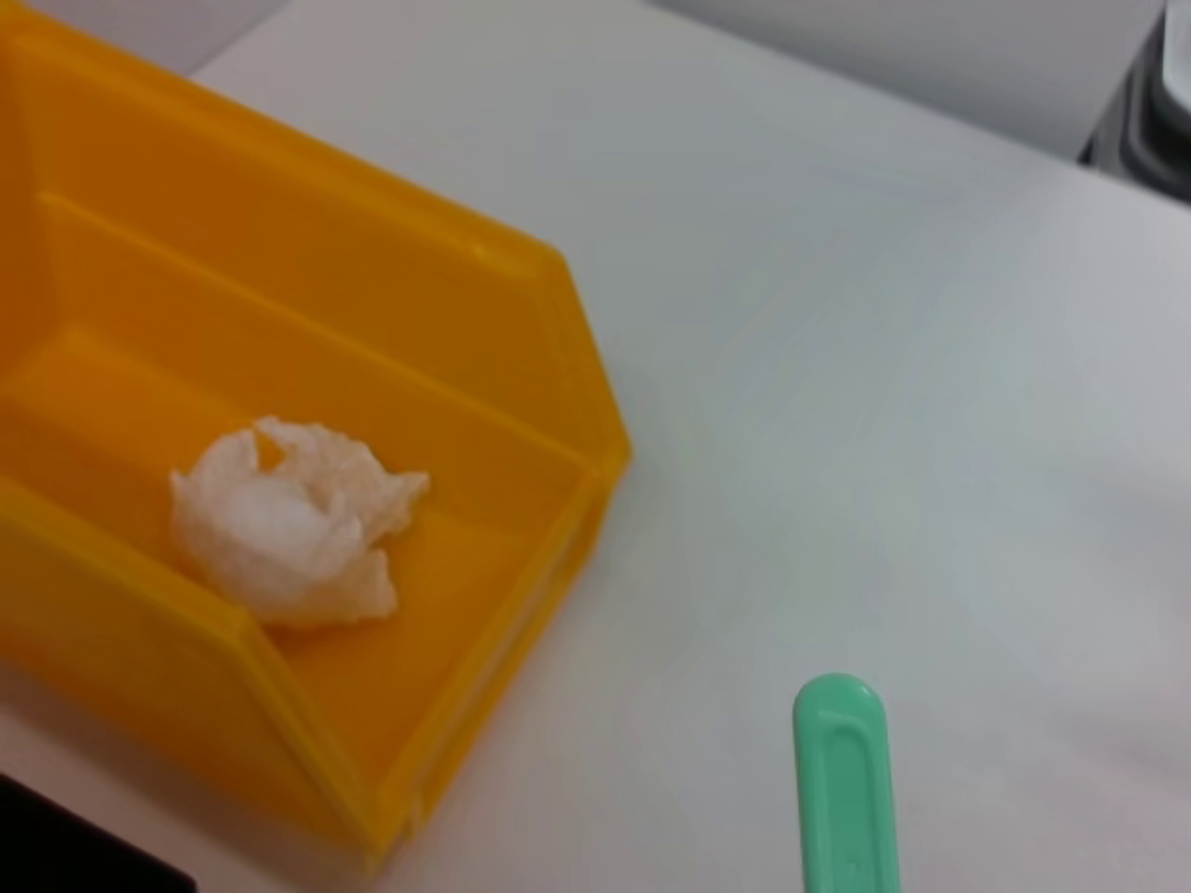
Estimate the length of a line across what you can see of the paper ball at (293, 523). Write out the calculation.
Actual span ≈ 7.1 cm
Edge pixels: (172, 491), (384, 548)
Span in pixels = √((384 − 172)² + (548 − 491)²) = 220 px
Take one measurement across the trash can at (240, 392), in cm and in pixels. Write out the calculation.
Actual span ≈ 16.8 cm
Edge pixels: (95, 711), (349, 156)
Span in pixels = √((349 − 95)² + (711 − 156)²) = 610 px
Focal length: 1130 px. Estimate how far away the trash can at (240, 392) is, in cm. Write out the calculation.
Distance from the camera = focal length × actual span / span in pixels = 1130 × 16.8 / 610 = 31.1 cm
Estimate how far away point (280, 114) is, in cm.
52.5
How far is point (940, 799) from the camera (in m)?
0.357
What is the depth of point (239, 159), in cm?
32.3
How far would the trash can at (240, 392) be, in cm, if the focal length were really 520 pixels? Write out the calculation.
Distance from the camera = focal length × actual span / span in pixels = 520 × 16.8 / 610 = 14.3 cm
